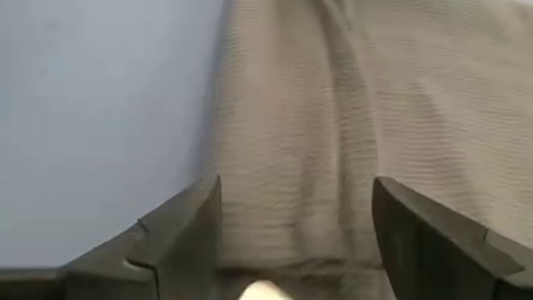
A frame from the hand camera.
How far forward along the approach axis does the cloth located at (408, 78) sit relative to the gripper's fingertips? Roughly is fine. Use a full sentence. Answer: Ignoring sideways offset, the cloth located at (408, 78) is ahead of the fingertips along the gripper's pointing direction by 0.12 m.
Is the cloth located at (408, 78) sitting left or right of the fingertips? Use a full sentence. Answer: In this image, the cloth located at (408, 78) sits on the gripper's right.
